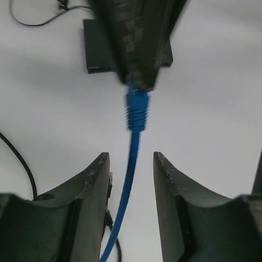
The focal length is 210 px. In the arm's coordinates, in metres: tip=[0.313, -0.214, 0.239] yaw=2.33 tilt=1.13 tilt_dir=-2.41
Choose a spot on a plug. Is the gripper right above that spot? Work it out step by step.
Plug: pixel (137, 112)
Going straight down, the gripper lands at: (126, 174)
Error right in the picture: about 0.002 m
Error up in the picture: about 0.020 m
Picture right, in the arm's axes = (cos(yaw), sin(yaw)) = (cos(2.33), sin(2.33)) = (-0.688, 0.725)
Picture up, in the arm's axes = (-sin(yaw), cos(yaw)) = (-0.725, -0.688)
Move = error right * picture right + error up * picture up = 0.002 * (-0.688, 0.725) + 0.020 * (-0.725, -0.688) = (-0.016, -0.012) m
Target = tip + move = (0.313, -0.214) + (-0.016, -0.012) = (0.297, -0.226) m
Length of the move = sqrt((-0.016)^2 + (-0.012)^2) = 0.02000 m
Lined up (within 0.02 m)? 0.02000 >= 0.02, so no
